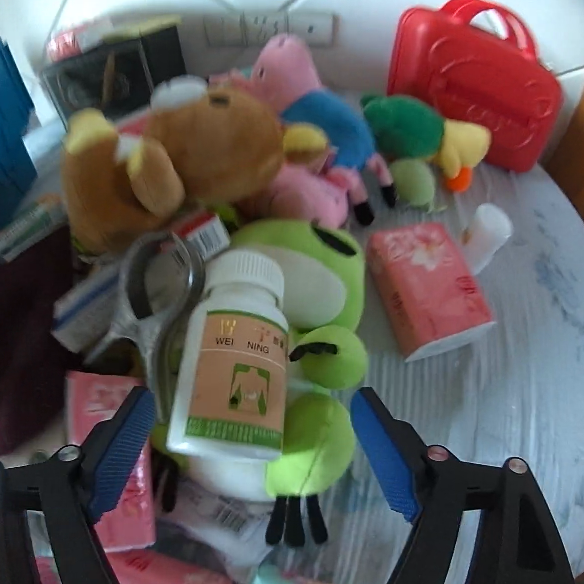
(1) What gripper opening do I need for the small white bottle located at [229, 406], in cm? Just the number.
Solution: 4.7
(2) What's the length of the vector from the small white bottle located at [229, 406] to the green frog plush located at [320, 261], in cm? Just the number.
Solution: 11.4
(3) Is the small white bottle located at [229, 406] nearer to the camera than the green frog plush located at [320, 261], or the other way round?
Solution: small white bottle
